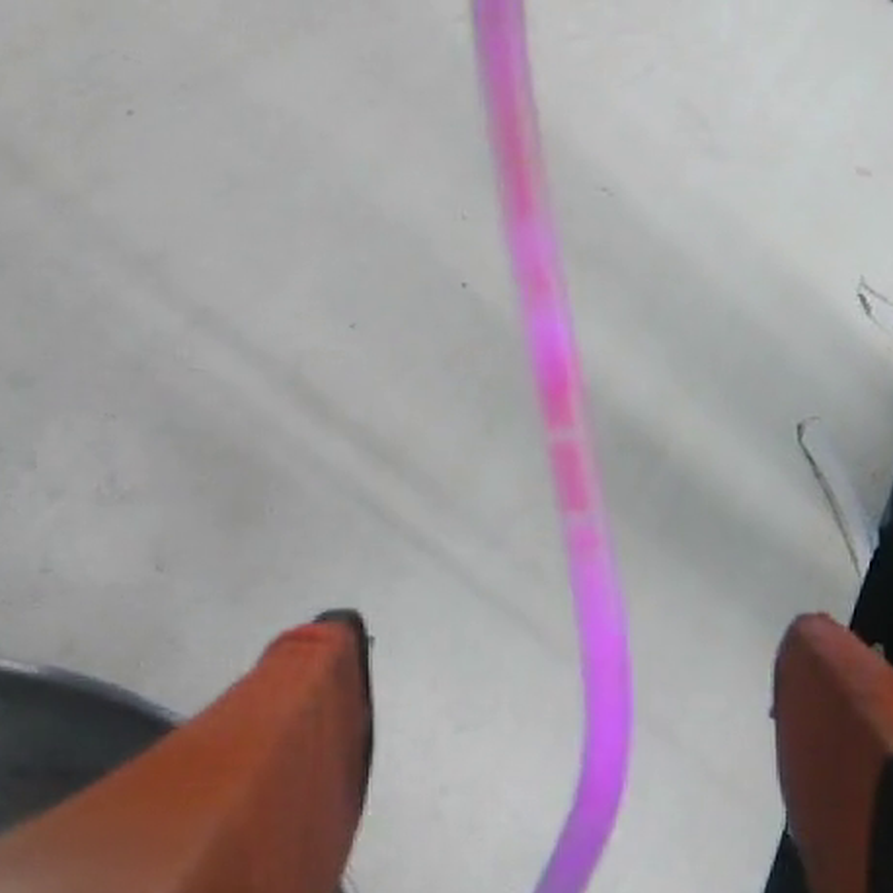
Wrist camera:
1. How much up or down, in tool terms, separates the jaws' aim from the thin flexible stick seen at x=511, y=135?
4.6 centimeters up
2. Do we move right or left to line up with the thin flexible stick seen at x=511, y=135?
left
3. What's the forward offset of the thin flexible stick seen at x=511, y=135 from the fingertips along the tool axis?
approximately 29.5 centimeters
